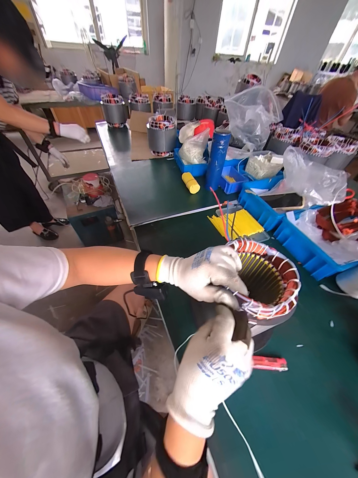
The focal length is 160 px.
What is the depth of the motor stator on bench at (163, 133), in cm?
89.1
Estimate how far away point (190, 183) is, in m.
0.69
